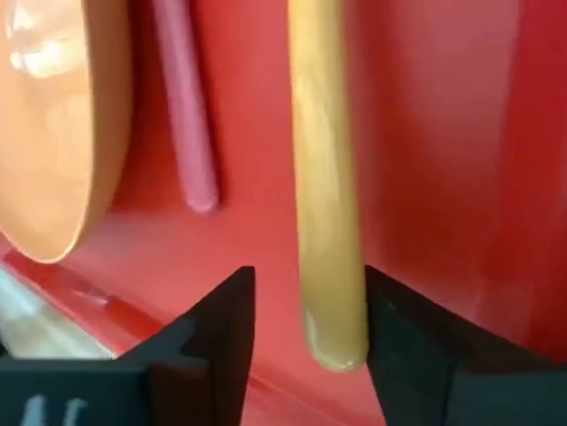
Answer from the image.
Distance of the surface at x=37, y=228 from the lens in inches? 8.8 inches
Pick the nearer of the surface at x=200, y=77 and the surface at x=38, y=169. the surface at x=200, y=77
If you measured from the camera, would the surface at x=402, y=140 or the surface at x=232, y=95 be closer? the surface at x=402, y=140
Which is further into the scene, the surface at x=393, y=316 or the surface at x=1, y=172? the surface at x=1, y=172
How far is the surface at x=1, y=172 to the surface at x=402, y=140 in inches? 10.5 inches
